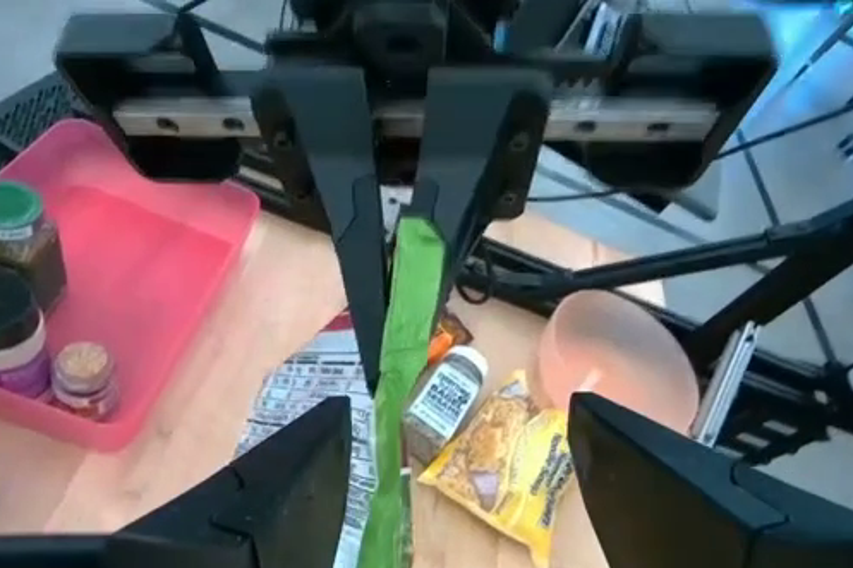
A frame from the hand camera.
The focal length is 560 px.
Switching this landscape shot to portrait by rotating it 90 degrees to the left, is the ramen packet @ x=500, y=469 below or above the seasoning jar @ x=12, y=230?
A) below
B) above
B)
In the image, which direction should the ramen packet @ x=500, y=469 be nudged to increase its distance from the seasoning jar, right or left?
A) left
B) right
B)
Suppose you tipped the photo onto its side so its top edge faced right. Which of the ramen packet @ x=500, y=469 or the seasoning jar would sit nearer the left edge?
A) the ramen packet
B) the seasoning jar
A)
